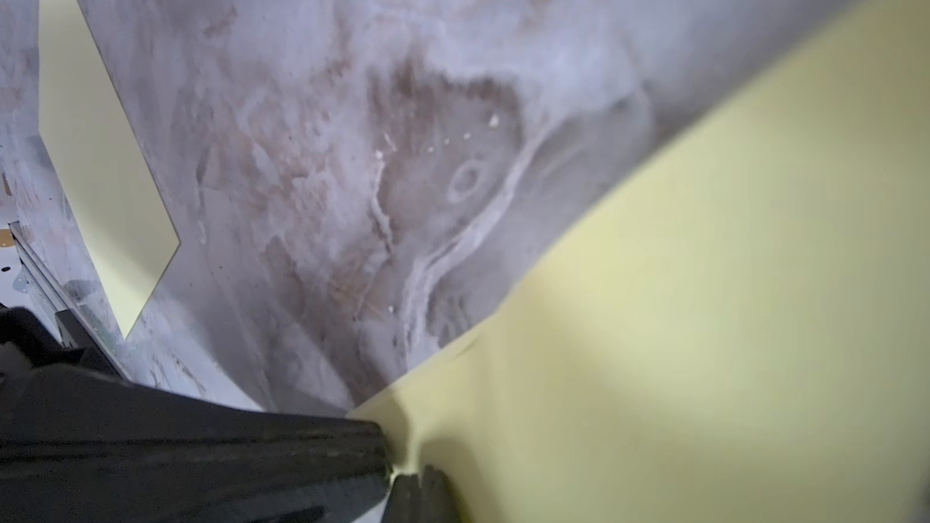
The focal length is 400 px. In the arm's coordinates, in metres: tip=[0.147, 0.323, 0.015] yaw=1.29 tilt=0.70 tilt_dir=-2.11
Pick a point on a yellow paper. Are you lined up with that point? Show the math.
Yellow paper: at (130, 237)
Spot straight below the gripper: (432, 486)
Gap right in the picture ≈ -0.187 m
Gap up in the picture ≈ 0.032 m
Picture right, in the arm's axes = (cos(yaw), sin(yaw)) = (cos(1.29), sin(1.29)) = (0.277, 0.961)
Picture up, in the arm's axes = (-sin(yaw), cos(yaw)) = (-0.961, 0.277)
Move = gap right × picture right + gap up × picture up = -0.187 × (0.277, 0.961) + 0.032 × (-0.961, 0.277) = (-0.083, -0.171) m
New position = tip + move = (0.147, 0.323) + (-0.083, -0.171) = (0.064, 0.152) m
Length of the move = √((-0.083)² + (-0.171)²) = 0.190 m
Lined up (within 0.02 m)? 0.190 ≥ 0.02, so no
